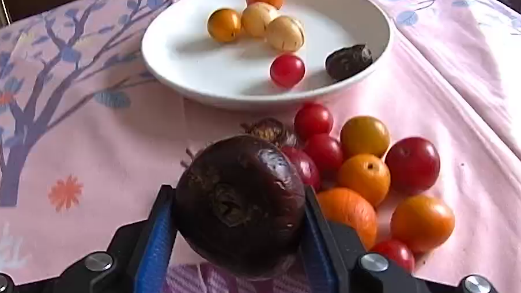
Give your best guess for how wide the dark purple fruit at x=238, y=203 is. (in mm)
41 mm
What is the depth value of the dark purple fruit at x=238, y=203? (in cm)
10.2 cm
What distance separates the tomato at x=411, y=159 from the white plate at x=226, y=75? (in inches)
7.5 in
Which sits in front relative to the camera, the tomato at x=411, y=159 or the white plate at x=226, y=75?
The tomato
